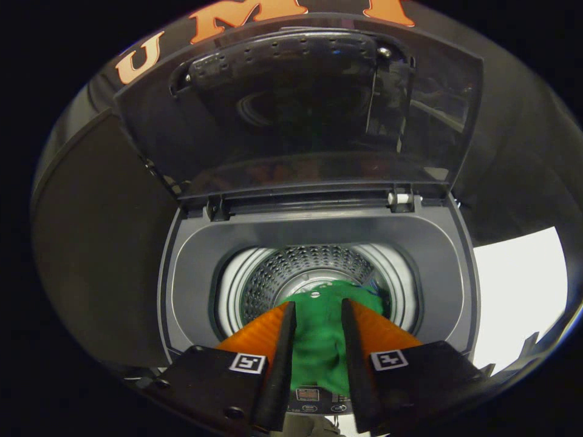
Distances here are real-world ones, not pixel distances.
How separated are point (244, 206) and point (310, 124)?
0.455ft

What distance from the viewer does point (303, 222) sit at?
22.4 centimetres

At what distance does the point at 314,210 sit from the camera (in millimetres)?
225

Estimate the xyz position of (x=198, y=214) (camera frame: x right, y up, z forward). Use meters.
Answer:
(-0.131, 0.007, 0.257)

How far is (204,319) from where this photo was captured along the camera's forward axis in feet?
0.715

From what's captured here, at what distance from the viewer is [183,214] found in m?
0.263

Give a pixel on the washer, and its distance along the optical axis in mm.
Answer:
[191, 285], 228 mm

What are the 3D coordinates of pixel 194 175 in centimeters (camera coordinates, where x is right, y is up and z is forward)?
(-12.2, 6.2, 22.2)

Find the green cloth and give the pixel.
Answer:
(321, 340)

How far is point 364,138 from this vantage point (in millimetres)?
170

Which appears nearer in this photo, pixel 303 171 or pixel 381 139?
pixel 381 139

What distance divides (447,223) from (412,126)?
13.7 centimetres

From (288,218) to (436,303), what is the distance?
21.6 cm

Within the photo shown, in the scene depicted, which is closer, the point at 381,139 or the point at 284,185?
the point at 381,139

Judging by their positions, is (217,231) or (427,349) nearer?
(427,349)

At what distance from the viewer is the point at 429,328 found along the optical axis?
156 millimetres

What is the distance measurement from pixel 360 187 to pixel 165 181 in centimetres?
25.4

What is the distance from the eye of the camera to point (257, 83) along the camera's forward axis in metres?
0.132

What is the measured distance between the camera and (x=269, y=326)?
0.110 meters
